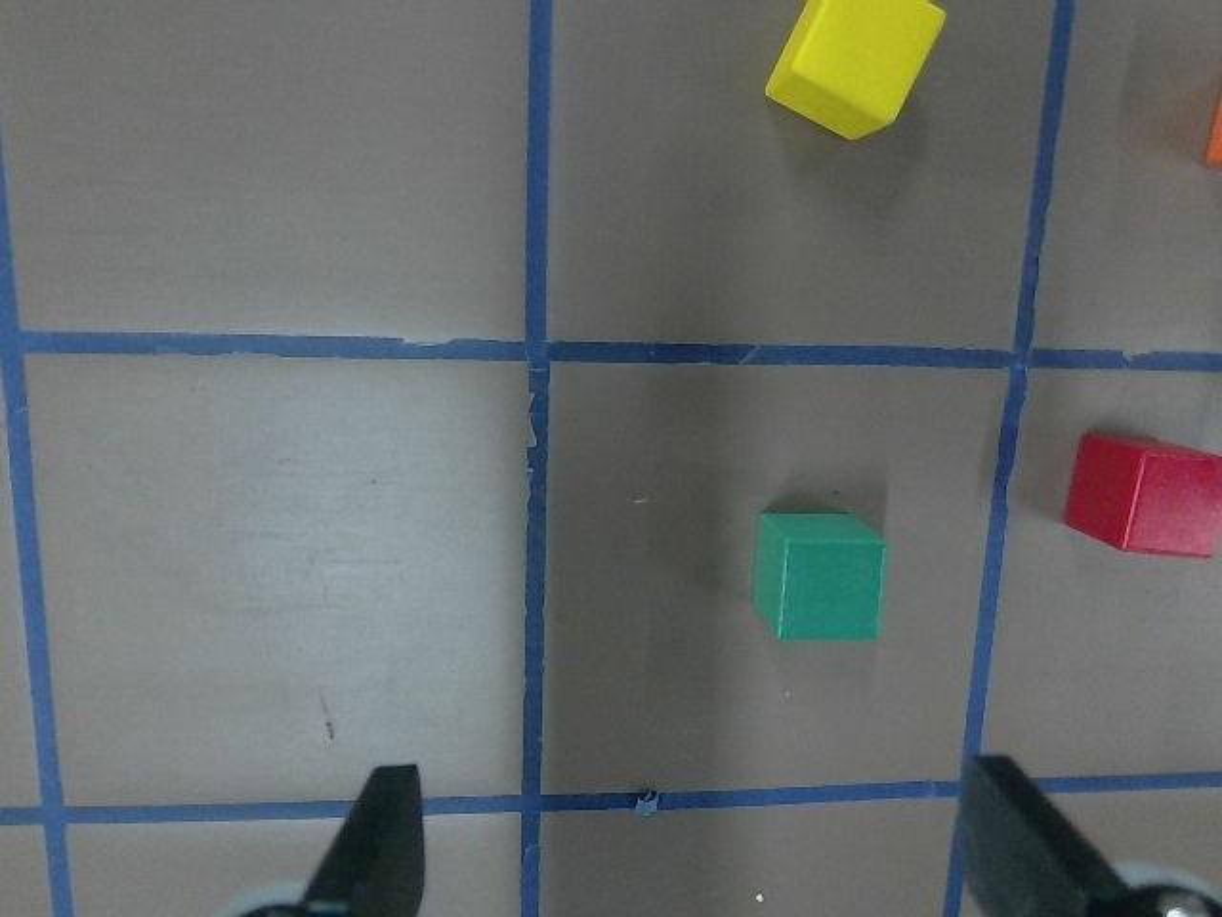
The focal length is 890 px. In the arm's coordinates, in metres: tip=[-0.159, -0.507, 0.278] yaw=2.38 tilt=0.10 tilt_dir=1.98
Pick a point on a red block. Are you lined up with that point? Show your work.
Red block: pixel (1142, 495)
Where the gripper would land: (594, 494)
Error right in the image ≈ 0.255 m
Error up in the image ≈ -0.002 m
Image right, in the arm's axes = (cos(yaw), sin(yaw)) = (cos(2.38), sin(2.38)) = (-0.724, 0.690)
Image up, in the arm's axes = (-sin(yaw), cos(yaw)) = (-0.690, -0.724)
Move = error right * image right + error up * image up = 0.255 * (-0.724, 0.690) + (-0.002) * (-0.690, -0.724) = (-0.183, 0.177) m
Goal = tip + move = (-0.159, -0.507) + (-0.183, 0.177) = (-0.342, -0.330) m
Length of the move = sqrt((-0.183)^2 + 0.177^2) = 0.255 m
Lined up (within 0.02 m)? 0.255 >= 0.02, so no
